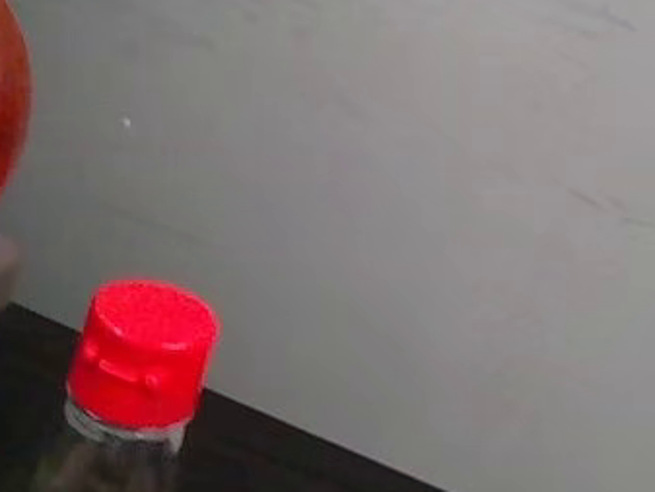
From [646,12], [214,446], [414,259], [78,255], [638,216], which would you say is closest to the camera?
[214,446]

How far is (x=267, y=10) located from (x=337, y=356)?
33.4 cm

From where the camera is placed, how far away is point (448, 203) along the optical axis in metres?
0.692

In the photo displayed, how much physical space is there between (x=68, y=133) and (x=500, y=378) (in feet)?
1.569

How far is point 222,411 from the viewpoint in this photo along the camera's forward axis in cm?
43.9

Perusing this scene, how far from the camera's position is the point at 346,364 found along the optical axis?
76.1 centimetres

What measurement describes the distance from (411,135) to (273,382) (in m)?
0.290

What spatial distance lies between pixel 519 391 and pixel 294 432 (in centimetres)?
35.3

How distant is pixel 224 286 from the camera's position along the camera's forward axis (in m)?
0.763

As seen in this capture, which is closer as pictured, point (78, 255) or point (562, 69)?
point (562, 69)

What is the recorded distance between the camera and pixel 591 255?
2.224 feet

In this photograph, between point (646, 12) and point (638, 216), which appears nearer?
point (646, 12)

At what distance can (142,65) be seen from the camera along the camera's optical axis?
0.710 m

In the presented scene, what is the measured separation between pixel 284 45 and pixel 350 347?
29.3 cm

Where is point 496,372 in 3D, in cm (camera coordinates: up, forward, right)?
(-12.1, 73.0, 16.2)

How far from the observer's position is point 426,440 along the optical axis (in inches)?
30.25

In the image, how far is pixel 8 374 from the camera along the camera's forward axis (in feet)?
1.332

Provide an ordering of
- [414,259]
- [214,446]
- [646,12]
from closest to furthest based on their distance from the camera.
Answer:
[214,446], [646,12], [414,259]

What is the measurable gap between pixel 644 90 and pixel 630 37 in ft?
0.147

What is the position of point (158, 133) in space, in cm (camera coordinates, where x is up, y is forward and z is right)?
(10.6, 72.7, -15.9)

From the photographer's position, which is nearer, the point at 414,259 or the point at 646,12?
the point at 646,12

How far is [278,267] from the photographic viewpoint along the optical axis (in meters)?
0.744

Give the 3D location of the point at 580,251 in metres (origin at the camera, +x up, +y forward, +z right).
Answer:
(-0.005, 0.679, 0.226)
